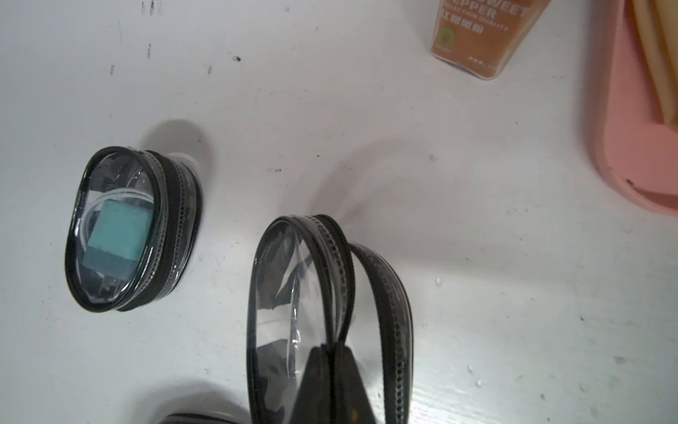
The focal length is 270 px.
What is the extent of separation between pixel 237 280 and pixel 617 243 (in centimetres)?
22.3

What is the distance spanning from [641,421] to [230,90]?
300 mm

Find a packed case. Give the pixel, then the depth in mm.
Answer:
(129,228), 171 mm

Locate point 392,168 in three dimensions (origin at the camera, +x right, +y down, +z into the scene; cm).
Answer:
(3.3, -2.6, 17.4)

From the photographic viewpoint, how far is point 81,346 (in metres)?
0.219

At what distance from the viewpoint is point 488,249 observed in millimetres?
161

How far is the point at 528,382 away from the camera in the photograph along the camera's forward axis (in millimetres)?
155

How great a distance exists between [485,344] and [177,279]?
0.205 metres

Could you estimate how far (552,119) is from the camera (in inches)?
6.18

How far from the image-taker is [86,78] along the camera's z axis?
0.759ft

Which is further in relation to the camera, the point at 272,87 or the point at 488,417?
the point at 272,87

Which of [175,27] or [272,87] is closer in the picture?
[272,87]

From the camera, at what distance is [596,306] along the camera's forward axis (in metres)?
0.150

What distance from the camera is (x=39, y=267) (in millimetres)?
232

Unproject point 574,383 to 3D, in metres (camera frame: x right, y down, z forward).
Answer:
(0.123, 0.084, 0.151)

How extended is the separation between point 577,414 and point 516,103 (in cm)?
15.8

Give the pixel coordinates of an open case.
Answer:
(299, 304)

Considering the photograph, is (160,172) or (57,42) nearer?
(160,172)

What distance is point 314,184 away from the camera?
18.4cm
